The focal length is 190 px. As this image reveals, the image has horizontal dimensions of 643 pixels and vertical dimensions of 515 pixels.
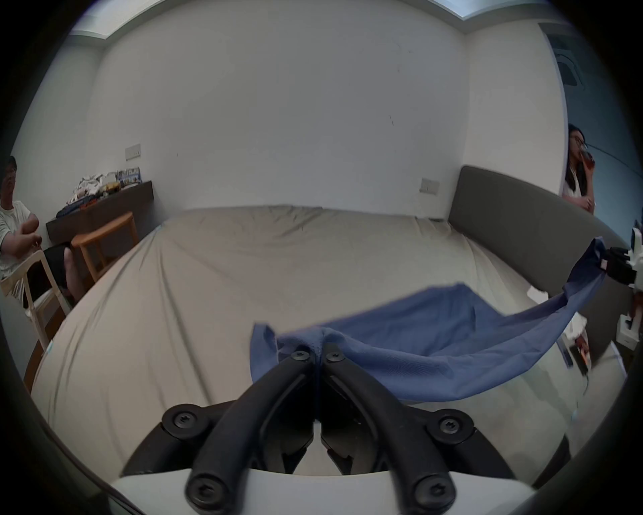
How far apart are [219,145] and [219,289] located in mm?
945

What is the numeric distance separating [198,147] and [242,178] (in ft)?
1.23

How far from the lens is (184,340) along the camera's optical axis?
0.31m

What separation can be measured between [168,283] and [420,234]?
1.16 m

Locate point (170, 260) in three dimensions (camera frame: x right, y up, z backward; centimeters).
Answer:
(-54.8, -0.7, -54.9)

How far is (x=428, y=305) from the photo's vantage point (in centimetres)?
46.4

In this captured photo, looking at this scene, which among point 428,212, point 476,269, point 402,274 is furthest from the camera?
point 428,212

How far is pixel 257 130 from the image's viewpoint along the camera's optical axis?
2.974 feet

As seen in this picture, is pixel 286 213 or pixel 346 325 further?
pixel 286 213

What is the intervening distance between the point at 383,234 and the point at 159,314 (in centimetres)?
94.9

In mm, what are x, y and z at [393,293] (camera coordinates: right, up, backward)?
(204, -100, -519)

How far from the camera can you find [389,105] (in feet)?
2.94

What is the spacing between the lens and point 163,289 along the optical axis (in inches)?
16.49

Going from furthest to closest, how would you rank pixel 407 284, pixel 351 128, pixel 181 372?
pixel 351 128 → pixel 407 284 → pixel 181 372

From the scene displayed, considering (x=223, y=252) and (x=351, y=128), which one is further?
(x=351, y=128)

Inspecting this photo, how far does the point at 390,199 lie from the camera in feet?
4.02

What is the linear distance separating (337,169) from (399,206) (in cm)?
52.2

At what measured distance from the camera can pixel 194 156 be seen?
2.987 feet

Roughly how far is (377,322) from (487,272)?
69.7 cm

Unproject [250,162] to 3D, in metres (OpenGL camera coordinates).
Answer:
(-0.429, 0.577, -0.998)

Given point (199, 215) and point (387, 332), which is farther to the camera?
point (199, 215)

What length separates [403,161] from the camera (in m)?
1.09

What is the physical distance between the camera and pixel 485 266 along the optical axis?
0.72 metres
